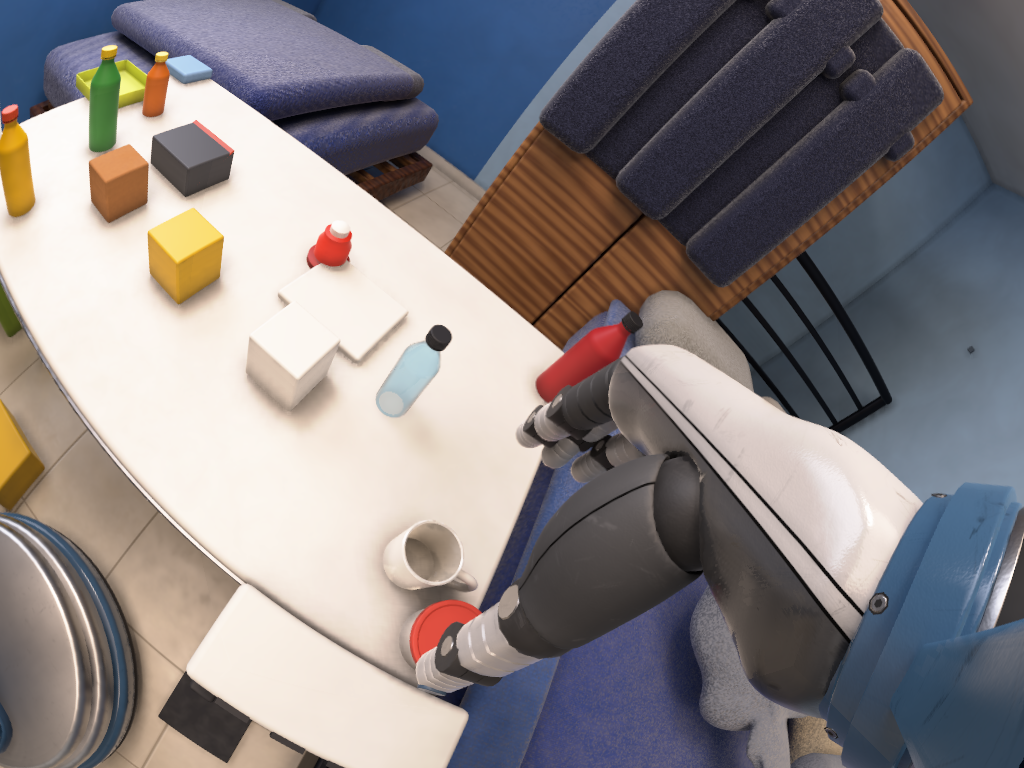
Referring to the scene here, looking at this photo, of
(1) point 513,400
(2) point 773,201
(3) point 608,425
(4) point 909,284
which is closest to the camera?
(3) point 608,425

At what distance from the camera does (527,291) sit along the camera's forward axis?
142.2cm

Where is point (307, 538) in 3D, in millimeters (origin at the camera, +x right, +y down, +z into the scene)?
(-222, 168, 394)

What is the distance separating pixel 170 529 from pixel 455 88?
2.573 metres

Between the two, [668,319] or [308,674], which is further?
[668,319]

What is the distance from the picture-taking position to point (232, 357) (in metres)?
0.440

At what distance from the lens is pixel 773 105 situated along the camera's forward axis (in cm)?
72.9

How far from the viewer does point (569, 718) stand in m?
0.523

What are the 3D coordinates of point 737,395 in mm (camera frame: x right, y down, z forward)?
(61, 3, 102)

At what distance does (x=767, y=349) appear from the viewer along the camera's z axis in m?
2.414

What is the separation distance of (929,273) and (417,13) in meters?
3.353

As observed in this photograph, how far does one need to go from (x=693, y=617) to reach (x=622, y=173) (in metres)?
1.067

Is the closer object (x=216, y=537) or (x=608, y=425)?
(x=608, y=425)

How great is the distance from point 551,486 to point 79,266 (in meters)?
0.871

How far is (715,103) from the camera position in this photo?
2.579 feet

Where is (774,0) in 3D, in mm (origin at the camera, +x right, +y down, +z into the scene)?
(641, -936, 557)

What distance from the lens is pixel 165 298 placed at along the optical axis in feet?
1.344

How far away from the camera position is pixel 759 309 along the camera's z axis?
228.1 centimetres

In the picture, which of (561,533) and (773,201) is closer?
(561,533)

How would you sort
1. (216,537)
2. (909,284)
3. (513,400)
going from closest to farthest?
1. (216,537)
2. (513,400)
3. (909,284)

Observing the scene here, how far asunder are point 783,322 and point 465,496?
2.549 m

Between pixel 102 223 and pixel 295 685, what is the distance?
2.210 ft

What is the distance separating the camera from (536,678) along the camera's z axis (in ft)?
1.709
